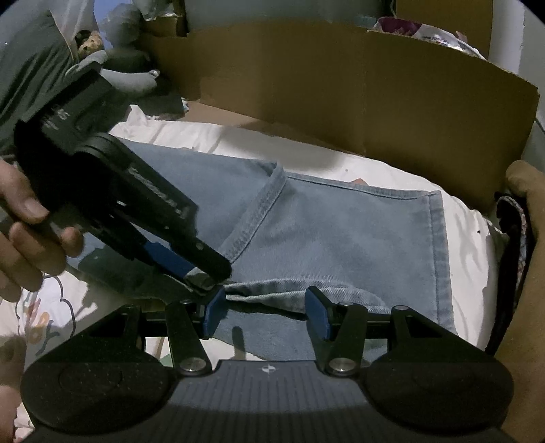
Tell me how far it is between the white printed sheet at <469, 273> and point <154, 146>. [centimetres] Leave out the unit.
49.8
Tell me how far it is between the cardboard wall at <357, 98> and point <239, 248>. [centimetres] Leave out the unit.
28.0
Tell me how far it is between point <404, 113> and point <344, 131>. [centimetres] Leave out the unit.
11.6
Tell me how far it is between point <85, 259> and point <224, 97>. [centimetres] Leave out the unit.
49.5
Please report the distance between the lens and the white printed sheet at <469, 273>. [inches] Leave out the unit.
8.1
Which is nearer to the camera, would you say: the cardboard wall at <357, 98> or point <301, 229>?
point <301, 229>
